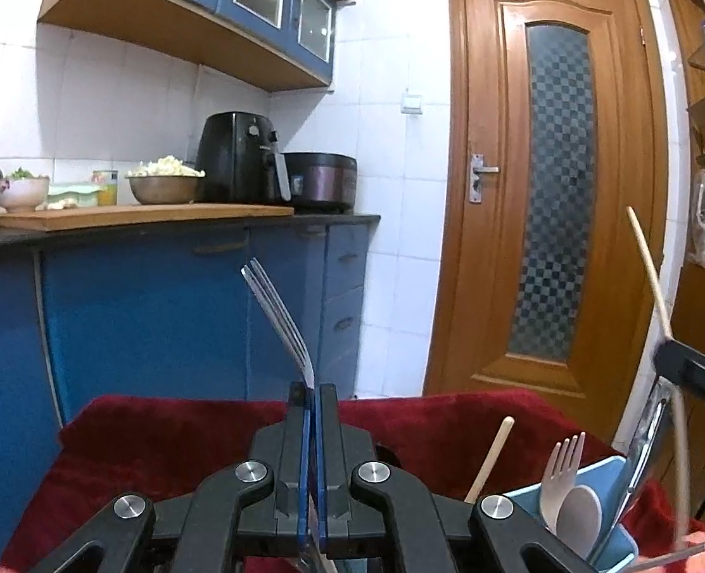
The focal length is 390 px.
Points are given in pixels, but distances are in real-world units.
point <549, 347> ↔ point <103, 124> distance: 166.9 cm
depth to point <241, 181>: 103.6 cm
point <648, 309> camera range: 115.7 cm
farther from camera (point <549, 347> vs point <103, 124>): point <549, 347>
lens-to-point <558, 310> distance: 131.7 cm
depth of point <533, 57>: 117.7 cm
